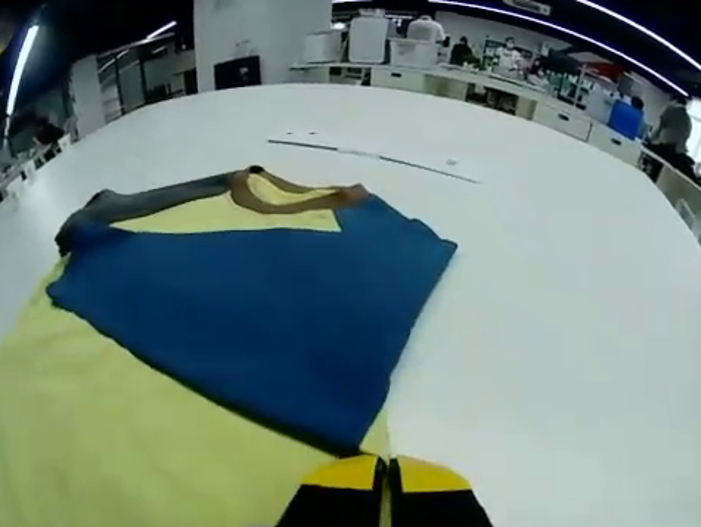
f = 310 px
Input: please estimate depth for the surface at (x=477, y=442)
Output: 11.0 centimetres
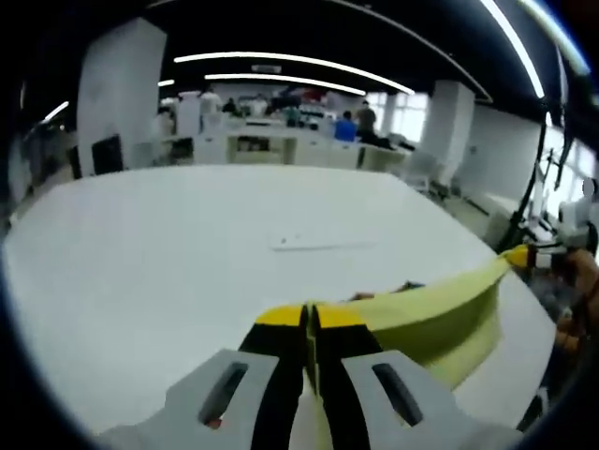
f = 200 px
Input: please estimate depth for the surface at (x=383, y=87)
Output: 492.9 centimetres
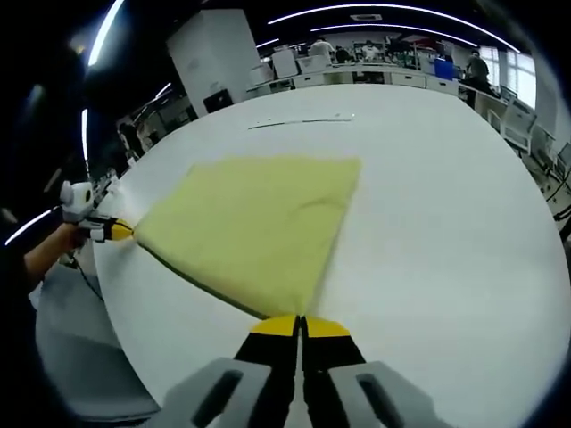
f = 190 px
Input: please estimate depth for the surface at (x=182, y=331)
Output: 14.2 centimetres
